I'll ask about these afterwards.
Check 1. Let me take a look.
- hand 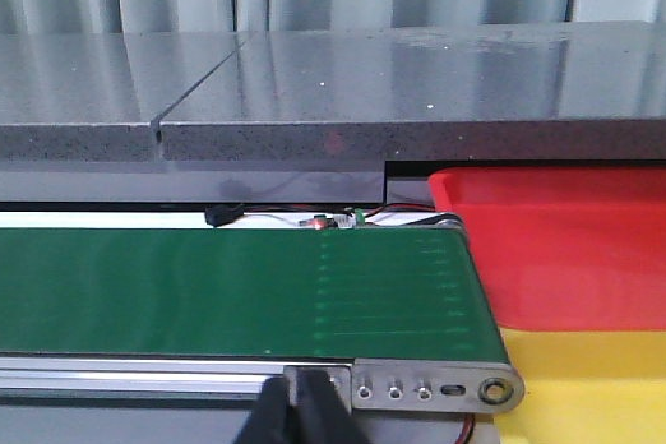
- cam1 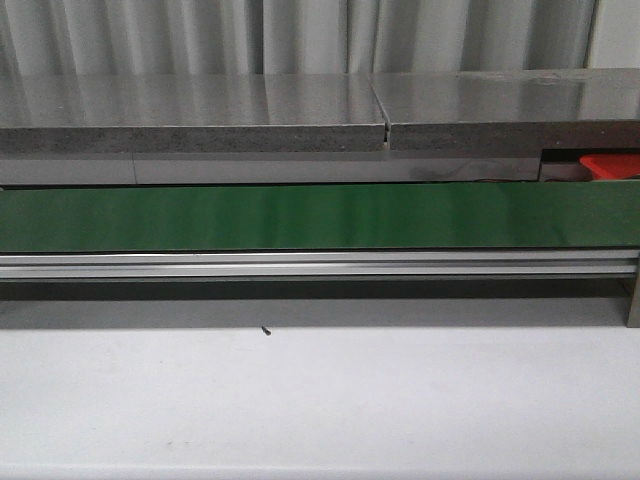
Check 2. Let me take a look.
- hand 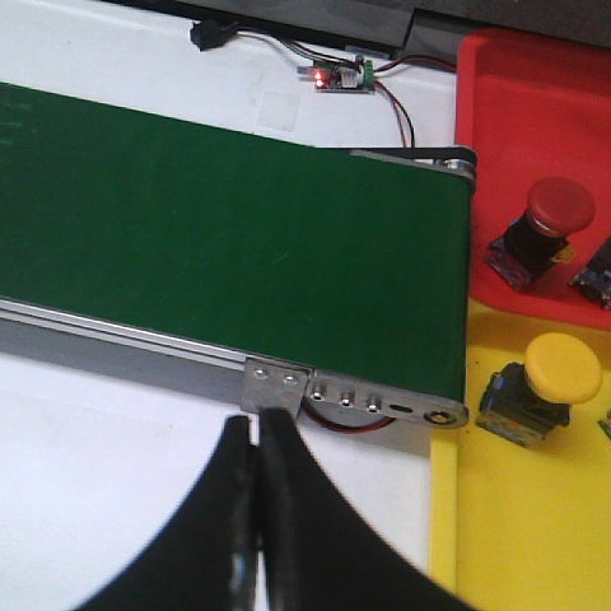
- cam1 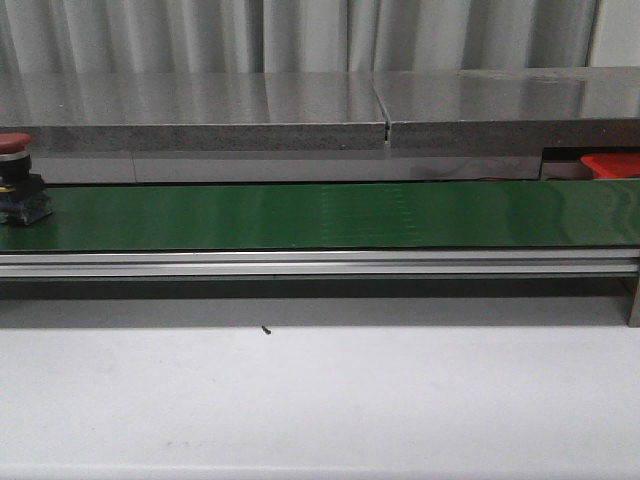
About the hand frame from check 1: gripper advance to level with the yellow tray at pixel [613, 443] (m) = 0.187
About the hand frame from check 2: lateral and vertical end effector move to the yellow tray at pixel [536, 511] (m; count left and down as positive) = (-0.153, 0.166)
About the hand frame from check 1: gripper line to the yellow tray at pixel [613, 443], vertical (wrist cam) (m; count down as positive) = 0.146
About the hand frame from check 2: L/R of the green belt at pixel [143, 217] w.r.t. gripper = left
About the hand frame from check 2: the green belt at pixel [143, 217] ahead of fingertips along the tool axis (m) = 0.246
